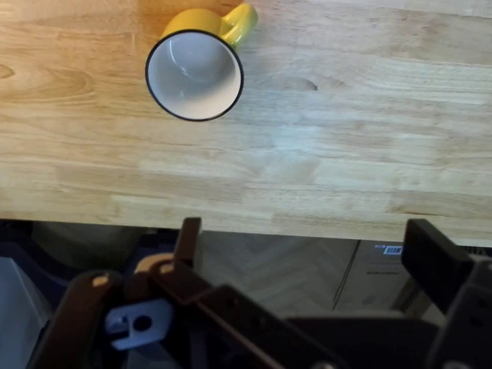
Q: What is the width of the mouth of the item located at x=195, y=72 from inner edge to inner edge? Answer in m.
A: 0.088 m
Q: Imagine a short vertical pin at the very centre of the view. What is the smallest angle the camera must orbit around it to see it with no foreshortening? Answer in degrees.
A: 48°
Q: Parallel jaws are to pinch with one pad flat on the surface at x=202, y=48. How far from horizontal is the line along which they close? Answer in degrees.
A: 89°
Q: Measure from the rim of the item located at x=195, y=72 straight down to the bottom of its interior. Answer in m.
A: 0.082 m
